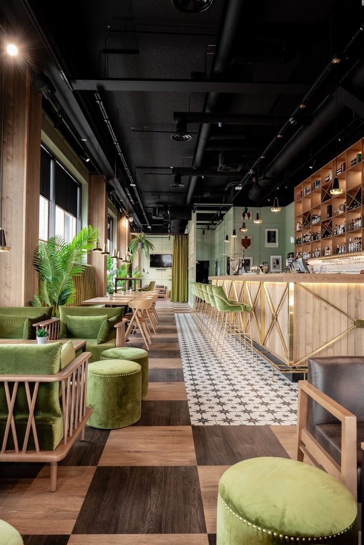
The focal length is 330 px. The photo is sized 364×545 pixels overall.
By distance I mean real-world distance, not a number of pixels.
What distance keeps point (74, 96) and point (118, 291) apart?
610 centimetres

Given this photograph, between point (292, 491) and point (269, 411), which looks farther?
point (269, 411)

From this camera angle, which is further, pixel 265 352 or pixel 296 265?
pixel 265 352

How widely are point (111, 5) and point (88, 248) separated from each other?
11.5 ft

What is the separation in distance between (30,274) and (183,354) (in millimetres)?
2636

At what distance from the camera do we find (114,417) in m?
2.67

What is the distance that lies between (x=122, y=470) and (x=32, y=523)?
591 mm

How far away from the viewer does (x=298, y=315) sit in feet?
12.8

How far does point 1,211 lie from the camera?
459 centimetres

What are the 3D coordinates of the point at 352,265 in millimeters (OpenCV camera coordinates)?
(3260, -137, 6332)

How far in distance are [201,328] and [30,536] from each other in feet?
21.0

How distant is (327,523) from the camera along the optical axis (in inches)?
42.9

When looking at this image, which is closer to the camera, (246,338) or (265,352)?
(265,352)

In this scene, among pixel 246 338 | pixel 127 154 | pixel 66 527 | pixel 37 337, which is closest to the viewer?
pixel 66 527

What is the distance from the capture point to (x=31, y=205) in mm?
4848

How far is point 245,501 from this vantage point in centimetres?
117

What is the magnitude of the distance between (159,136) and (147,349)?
476cm

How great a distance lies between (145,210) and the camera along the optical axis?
51.3 ft

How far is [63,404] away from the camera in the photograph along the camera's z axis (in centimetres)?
199

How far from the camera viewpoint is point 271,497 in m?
1.16

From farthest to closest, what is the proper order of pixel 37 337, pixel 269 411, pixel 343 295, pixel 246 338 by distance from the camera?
pixel 246 338
pixel 343 295
pixel 269 411
pixel 37 337

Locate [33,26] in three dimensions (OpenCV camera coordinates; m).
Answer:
(-1.53, -2.54, 3.41)

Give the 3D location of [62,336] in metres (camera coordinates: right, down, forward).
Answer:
(-1.54, 0.83, 4.25)
